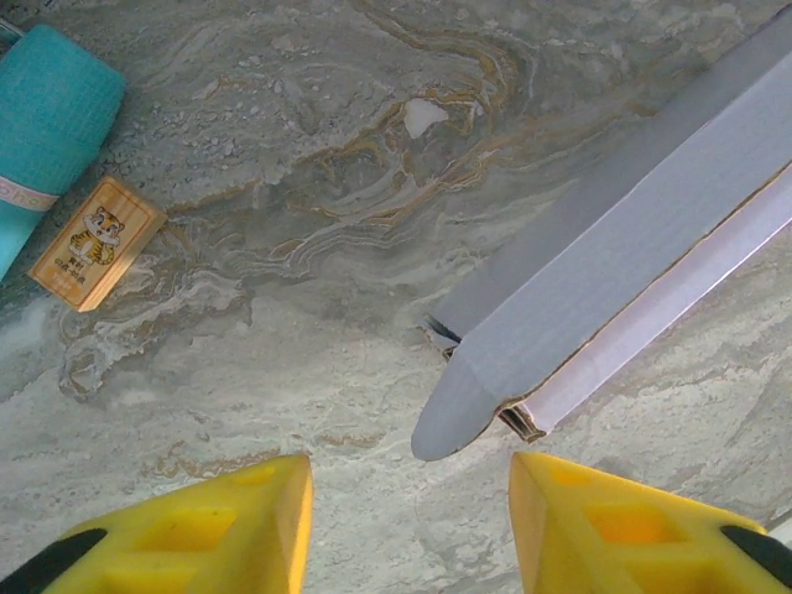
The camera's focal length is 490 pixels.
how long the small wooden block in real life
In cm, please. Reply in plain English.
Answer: The real-world length of the small wooden block comes to approximately 5.9 centimeters.
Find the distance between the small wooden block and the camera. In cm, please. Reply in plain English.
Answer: From the viewpoint of this photo, the small wooden block is 22.3 centimeters away.
